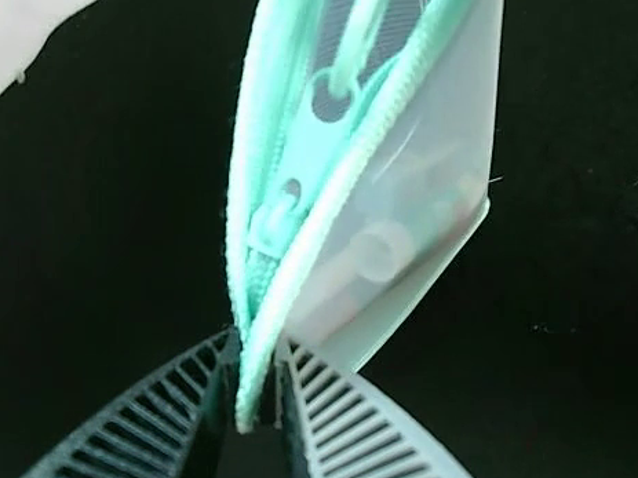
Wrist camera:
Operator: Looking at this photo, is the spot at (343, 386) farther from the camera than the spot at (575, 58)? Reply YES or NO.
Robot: NO.
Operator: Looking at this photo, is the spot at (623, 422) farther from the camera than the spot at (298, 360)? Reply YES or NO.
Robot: YES.
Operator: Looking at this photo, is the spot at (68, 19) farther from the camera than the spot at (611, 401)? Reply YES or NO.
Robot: YES.
